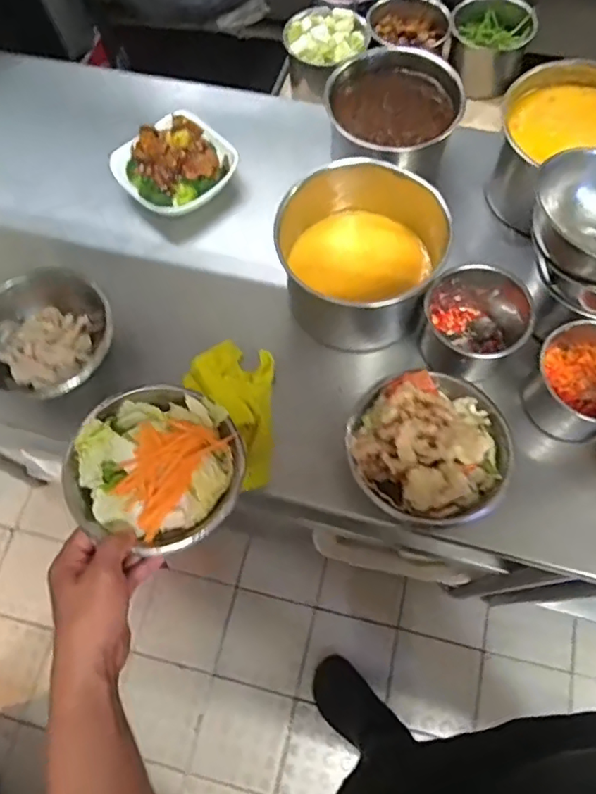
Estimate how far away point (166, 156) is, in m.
0.755
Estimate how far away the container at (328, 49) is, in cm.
96.7
